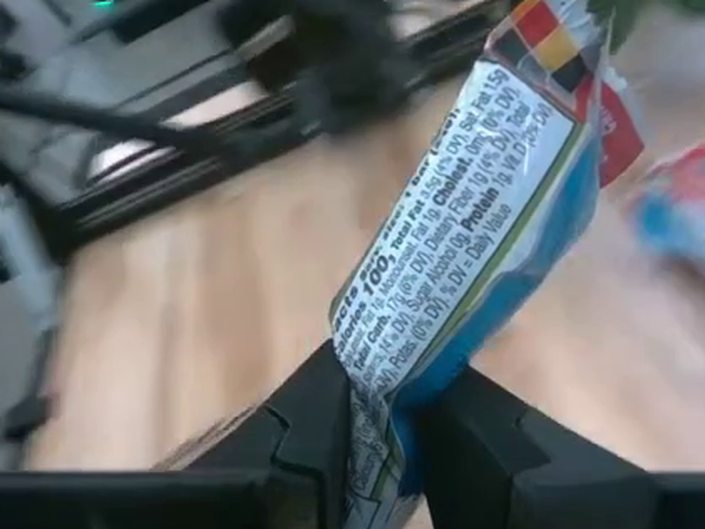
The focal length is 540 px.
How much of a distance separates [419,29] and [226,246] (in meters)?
0.31

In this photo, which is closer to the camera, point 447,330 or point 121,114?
point 447,330

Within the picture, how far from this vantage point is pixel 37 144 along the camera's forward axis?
1.775ft

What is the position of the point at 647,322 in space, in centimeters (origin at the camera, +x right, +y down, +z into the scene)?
(17.4, 3.4, 32.8)

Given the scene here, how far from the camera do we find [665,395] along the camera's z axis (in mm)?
302

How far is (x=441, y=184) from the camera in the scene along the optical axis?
8.1 cm

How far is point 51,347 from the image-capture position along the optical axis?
528 mm

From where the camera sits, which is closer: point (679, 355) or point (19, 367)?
point (679, 355)

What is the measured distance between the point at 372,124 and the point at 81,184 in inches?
13.68

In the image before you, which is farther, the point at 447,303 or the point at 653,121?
the point at 653,121

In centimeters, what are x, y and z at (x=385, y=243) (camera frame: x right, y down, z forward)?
(0.5, -0.3, 8.6)

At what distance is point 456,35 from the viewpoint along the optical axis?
551 millimetres

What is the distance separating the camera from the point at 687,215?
32.1cm

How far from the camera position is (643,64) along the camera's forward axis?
43.1cm

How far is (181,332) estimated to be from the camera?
1.536 ft

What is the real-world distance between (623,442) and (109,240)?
21.22 inches

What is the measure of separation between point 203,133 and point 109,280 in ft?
0.60
